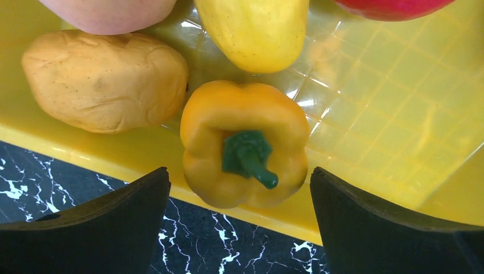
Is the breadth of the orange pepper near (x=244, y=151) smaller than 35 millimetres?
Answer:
No.
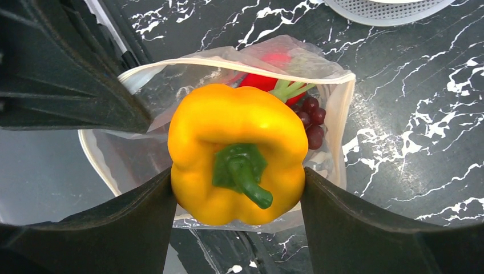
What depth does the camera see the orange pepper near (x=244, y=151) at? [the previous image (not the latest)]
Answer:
I'd say 125 millimetres.
